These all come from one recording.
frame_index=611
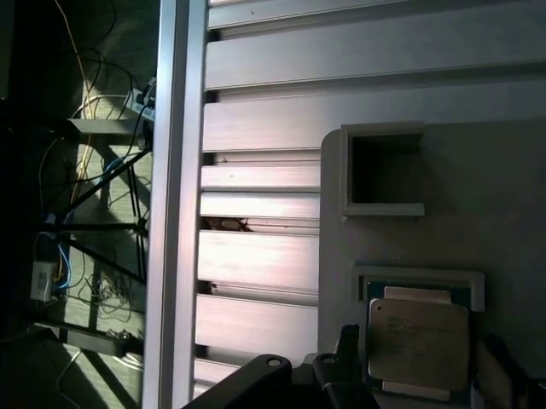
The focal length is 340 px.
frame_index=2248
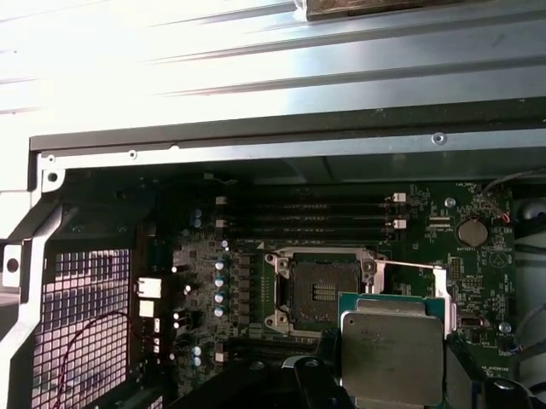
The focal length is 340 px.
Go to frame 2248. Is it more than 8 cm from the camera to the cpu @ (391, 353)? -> Yep
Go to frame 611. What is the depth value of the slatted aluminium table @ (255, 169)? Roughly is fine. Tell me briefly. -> About 21 cm from the camera.
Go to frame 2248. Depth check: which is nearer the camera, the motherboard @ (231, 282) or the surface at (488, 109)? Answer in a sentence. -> The closer one is the surface at (488, 109).
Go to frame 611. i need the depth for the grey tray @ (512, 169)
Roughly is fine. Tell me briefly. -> Roughly 17 cm from the viewpoint.
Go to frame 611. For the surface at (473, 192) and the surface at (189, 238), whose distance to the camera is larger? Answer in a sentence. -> The surface at (189, 238) is the farther one.
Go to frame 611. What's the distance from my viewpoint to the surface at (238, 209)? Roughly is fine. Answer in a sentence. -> The depth is 21 cm.
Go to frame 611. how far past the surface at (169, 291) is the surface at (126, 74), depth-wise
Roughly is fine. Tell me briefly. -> Estimated 93 cm.
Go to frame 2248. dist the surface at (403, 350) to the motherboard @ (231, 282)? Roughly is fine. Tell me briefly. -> 18 cm
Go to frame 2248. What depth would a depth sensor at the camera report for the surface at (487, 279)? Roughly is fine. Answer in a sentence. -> The depth is 27 cm.
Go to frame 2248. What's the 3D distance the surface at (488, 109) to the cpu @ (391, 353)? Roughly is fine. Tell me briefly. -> 11 cm or so.
